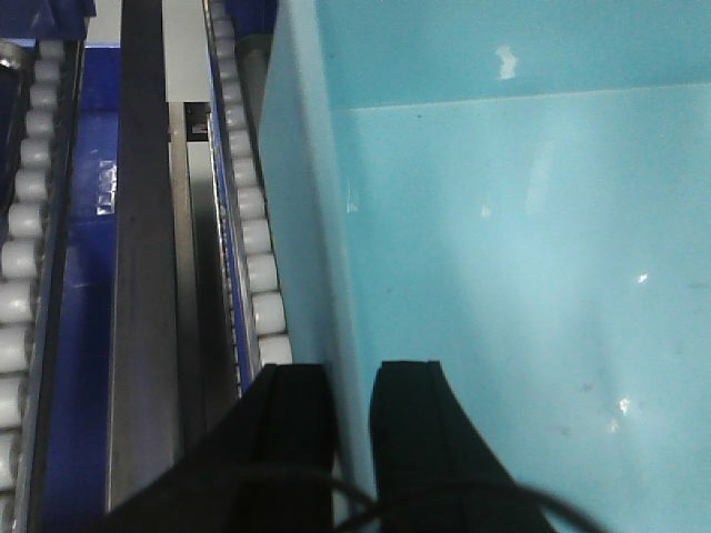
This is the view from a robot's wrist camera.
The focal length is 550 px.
Taking 29 cm as the threshold, is point (673, 33) beyond it from the camera? Return a boolean.
False
Report the point-to-point distance between point (72, 51) and point (642, 462). I need it in cm. Round it.
59 cm.
How far away from the viewer does point (642, 462) sit, in cm? Round it.
20 cm.
What's the camera's distance to point (154, 334), in cm? Round it.
35 cm.
Tell me how much more distant point (72, 51) is than point (318, 456). I need it in cm. Round it.
47 cm.
